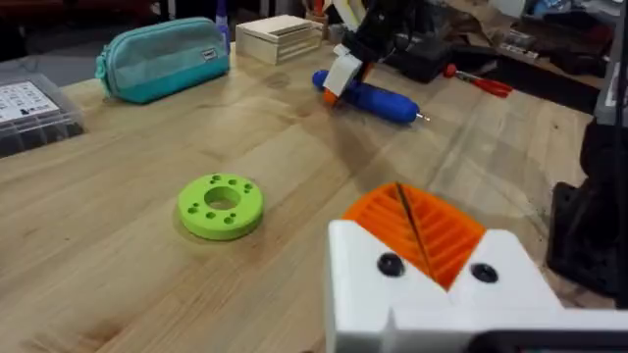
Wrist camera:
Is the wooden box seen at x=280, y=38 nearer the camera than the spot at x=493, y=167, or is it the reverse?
Looks like the spot at x=493, y=167.
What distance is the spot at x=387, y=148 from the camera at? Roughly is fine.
Roughly 559 mm.
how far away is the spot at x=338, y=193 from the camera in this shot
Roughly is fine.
Its depth is about 452 mm.
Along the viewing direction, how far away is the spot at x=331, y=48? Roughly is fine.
It's roughly 902 mm from the lens.
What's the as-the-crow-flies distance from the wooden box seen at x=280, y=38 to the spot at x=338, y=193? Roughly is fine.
Looks like 429 mm.
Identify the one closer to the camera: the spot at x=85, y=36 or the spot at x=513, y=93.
That's the spot at x=513, y=93.
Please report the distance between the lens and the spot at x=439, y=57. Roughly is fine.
It's 803 mm away.
